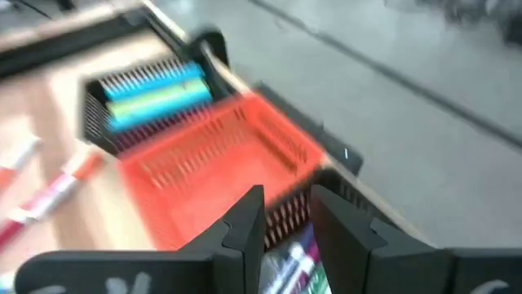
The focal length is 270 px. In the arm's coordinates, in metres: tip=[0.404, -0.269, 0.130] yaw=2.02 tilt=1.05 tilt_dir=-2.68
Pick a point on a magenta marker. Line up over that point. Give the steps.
Magenta marker: pixel (298, 281)
Spot straight below the gripper: (277, 274)
Error right in the picture ≈ 0.015 m
Error up in the picture ≈ -0.006 m
Picture right, in the arm's axes = (cos(yaw), sin(yaw)) = (cos(2.02), sin(2.02)) = (-0.434, 0.901)
Picture up, in the arm's axes = (-sin(yaw), cos(yaw)) = (-0.901, -0.434)
Move = error right × picture right + error up × picture up = 0.015 × (-0.434, 0.901) + (-0.006) × (-0.901, -0.434) = (-0.001, 0.016) m
New position = tip + move = (0.404, -0.269) + (-0.001, 0.016) = (0.403, -0.253) m
Length of the move = √((-0.001)² + 0.016²) = 0.016 m
Lined up to begin with (within 0.02 m)? 0.016 < 0.02, so yes
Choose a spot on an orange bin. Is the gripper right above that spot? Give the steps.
Orange bin: pixel (191, 171)
Spot straight below the gripper: (277, 274)
Error right in the picture ≈ -0.088 m
Error up in the picture ≈ 0.105 m
Picture right, in the arm's axes = (cos(yaw), sin(yaw)) = (cos(2.02), sin(2.02)) = (-0.434, 0.901)
Picture up, in the arm's axes = (-sin(yaw), cos(yaw)) = (-0.901, -0.434)
Move = error right × picture right + error up × picture up = -0.088 × (-0.434, 0.901) + 0.105 × (-0.901, -0.434) = (-0.056, -0.125) m
New position = tip + move = (0.404, -0.269) + (-0.056, -0.125) = (0.348, -0.394) m
Length of the move = √((-0.056)² + (-0.125)²) = 0.137 m
Lined up (within 0.02 m)? 0.137 ≥ 0.02, so no
